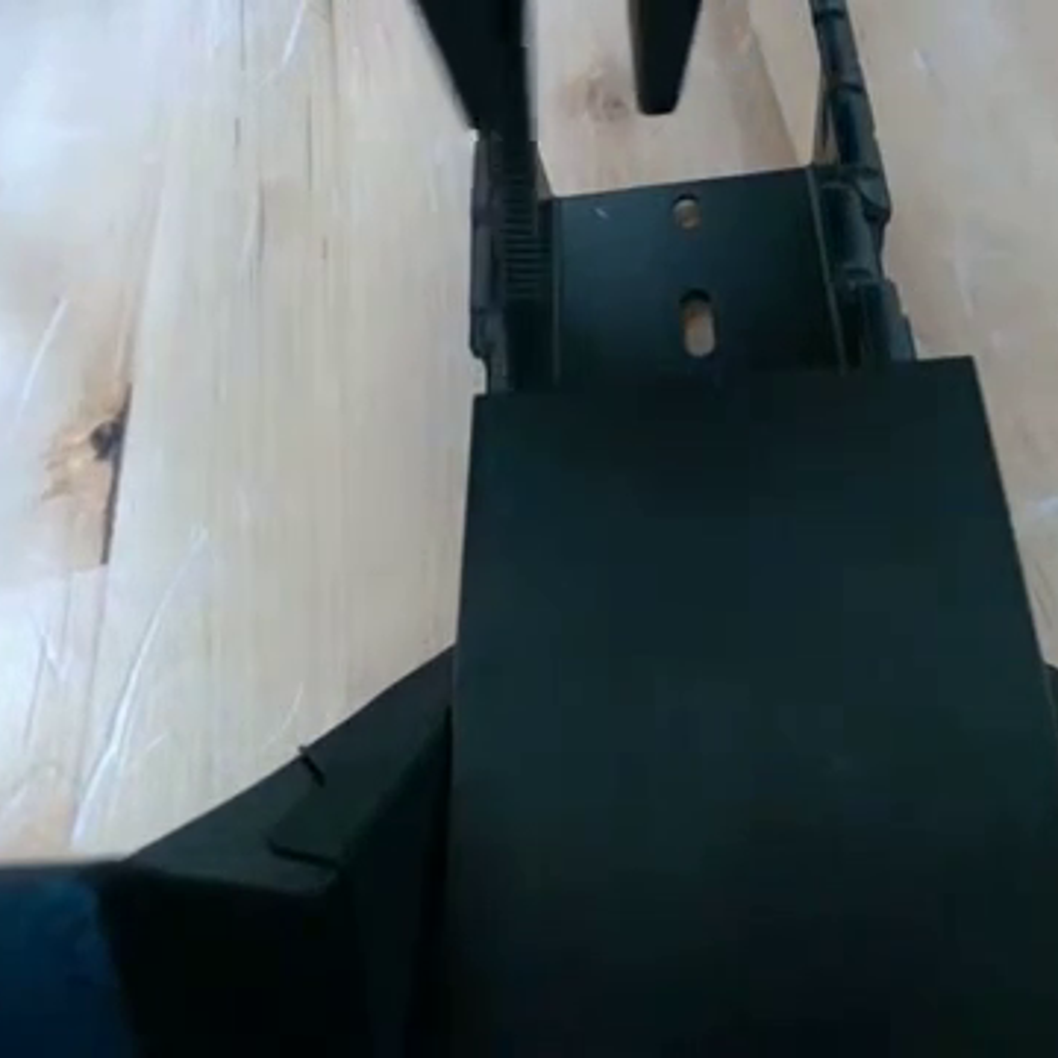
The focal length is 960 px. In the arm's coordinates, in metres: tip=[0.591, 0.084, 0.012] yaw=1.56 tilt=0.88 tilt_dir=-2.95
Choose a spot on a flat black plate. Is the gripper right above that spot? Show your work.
Flat black plate: pixel (727, 589)
Spot straight below the gripper: (742, 689)
Error right in the picture ≈ 0.003 m
Error up in the picture ≈ -0.001 m
Picture right, in the arm's axes = (cos(yaw), sin(yaw)) = (cos(1.56), sin(1.56)) = (0.011, 1.000)
Picture up, in the arm's axes = (-sin(yaw), cos(yaw)) = (-1.000, 0.011)
Move = error right · picture right + error up · picture up = 0.003 · (0.011, 1.000) + (-0.001) · (-1.000, 0.011) = (0.001, 0.003) m
Target = tip + move = (0.591, 0.084) + (0.001, 0.003) = (0.592, 0.087) m
Distance to move = √(0.001² + 0.003²) = 0.003 m
Lined up (within 0.02 m)? 0.003 < 0.02, so yes
